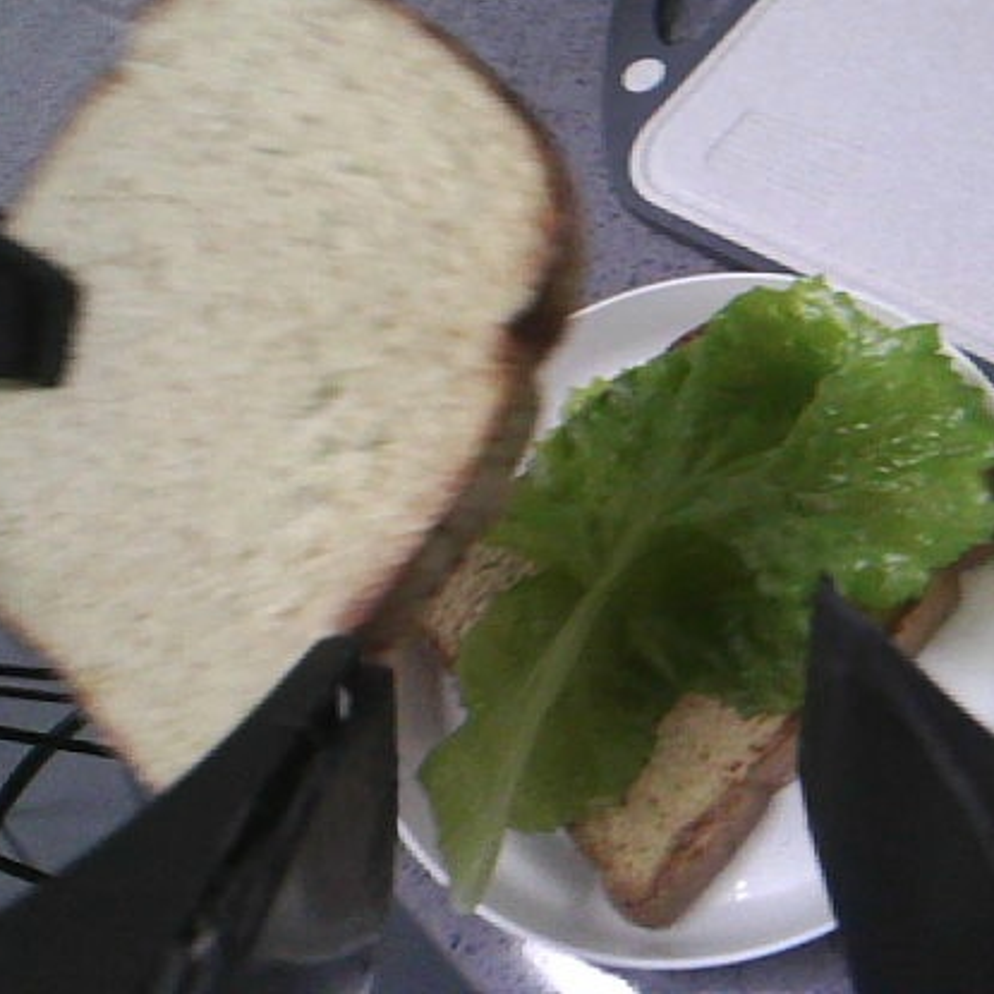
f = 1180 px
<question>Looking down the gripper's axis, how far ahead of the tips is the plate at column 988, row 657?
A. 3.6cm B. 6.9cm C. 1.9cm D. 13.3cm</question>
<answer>D</answer>
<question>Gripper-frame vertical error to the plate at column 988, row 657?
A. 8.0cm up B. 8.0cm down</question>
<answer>B</answer>
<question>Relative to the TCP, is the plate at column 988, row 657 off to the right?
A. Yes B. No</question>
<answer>A</answer>
